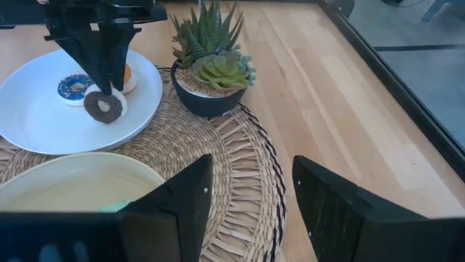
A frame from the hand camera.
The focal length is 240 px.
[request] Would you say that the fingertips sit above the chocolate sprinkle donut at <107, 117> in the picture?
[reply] No.
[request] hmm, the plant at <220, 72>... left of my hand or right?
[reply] Confirmed: left.
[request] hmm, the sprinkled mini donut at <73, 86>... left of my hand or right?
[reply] Confirmed: left.
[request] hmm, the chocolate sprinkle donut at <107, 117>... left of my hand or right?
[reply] Confirmed: left.
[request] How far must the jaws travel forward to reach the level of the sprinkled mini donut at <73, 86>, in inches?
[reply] Approximately 8.7 inches.
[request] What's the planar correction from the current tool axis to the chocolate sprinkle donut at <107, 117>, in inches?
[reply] You'd move 6.7 inches to the left and 1.3 inches down.
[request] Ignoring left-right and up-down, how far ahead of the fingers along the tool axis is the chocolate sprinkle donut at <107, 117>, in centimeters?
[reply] Approx. 18.9 centimeters.
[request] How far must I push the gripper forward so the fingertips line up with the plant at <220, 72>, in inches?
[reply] 7.7 inches ahead.
